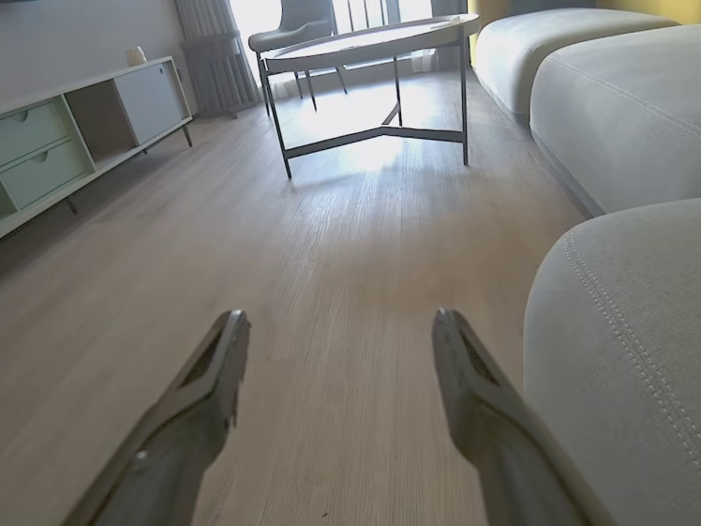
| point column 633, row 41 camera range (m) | 1.17 |
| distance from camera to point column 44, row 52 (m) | 2.31 |
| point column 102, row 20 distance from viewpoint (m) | 2.75 |
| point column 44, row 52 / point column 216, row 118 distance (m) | 1.30 |
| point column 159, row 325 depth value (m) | 1.13 |
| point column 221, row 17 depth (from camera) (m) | 3.48 |
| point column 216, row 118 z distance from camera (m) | 3.47 |
